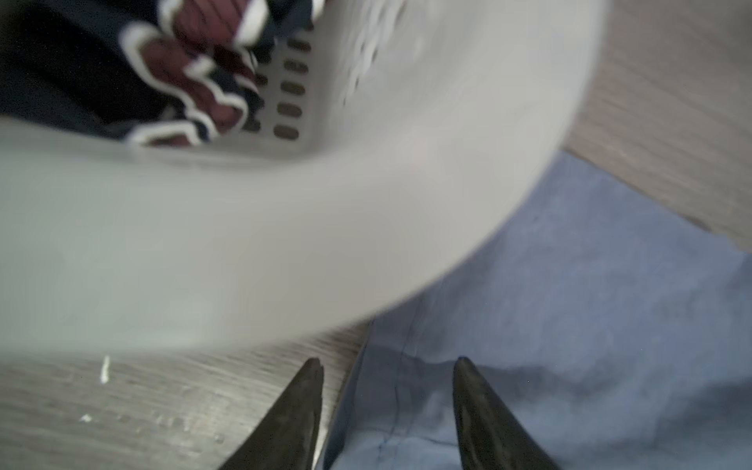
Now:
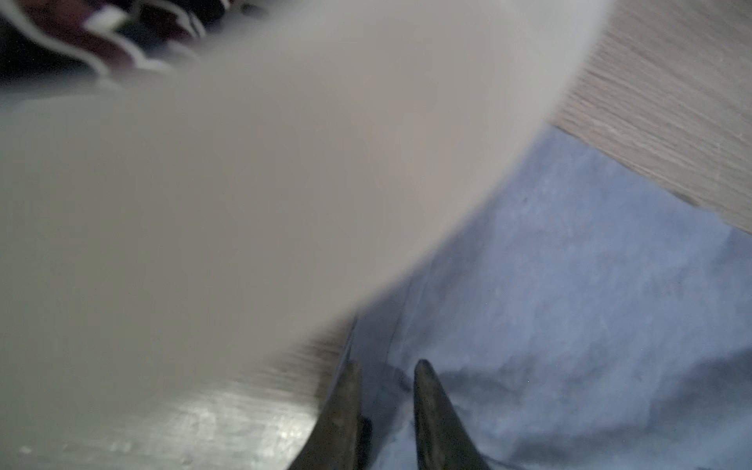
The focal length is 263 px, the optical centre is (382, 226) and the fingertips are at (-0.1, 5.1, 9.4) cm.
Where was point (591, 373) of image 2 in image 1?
[598, 387]
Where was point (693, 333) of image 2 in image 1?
[703, 356]
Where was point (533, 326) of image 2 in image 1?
[541, 338]
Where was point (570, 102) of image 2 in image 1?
[581, 127]
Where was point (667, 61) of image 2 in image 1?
[680, 89]
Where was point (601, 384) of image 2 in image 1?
[607, 398]
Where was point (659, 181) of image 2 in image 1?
[671, 205]
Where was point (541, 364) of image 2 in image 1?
[550, 374]
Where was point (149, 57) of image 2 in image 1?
[225, 92]
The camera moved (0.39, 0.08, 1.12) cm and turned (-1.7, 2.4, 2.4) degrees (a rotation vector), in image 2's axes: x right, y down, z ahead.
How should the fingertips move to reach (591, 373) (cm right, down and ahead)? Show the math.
Same point in image 1: (598, 387)
Lens distortion: small
With the camera's turn undone = (598, 387) rotated by (1.7, -2.4, -2.4) degrees = (583, 363)
Disparity in y = 363 − 373 = -10 px
Pixels from centre = 363 − 226 = 137 px
Depth = (focal length × move down − pixels from centre × move ahead) ÷ disparity = (263 × 0.08 − 137 × 1.12) ÷ (-10) = (21.04 − 153.44) ÷ (-10) = -132.4 ÷ (-10) = 13.2 cm
Right of the camera ≈ 10.5 cm
Down from the camera ≈ 6.9 cm
Offset = (right, down, depth) − fingertips = (10.5, 6.9, 13.2) − (-0.1, 5.1, 9.4) = (10.6, 1.8, 3.8) cm
Between the fingers? no
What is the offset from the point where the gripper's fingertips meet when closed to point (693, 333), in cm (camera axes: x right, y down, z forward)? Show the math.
Same point in image 1: (703, 356)
Lens distortion: small
With the camera's turn undone = (703, 356) rotated by (1.7, -2.4, -2.4) degrees = (678, 328)
Disparity in x = 678 − 693 = -15 px
Pixels from centre = 678 − 382 = 296 px
Depth = (focal length × move right − pixels from centre × move ahead) ÷ disparity = (263 × 0.39 − 296 × 1.12) ÷ (-15) = (102.57 − 331.52) ÷ (-15) = -228.95 ÷ (-15) = 15.3 cm
Right of the camera ≈ 18.1 cm
Down from the camera ≈ 5.9 cm
Offset = (right, down, depth) − fingertips = (18.1, 5.9, 15.3) − (-0.1, 5.1, 9.4) = (18.2, 0.8, 5.9) cm
Between the fingers? no
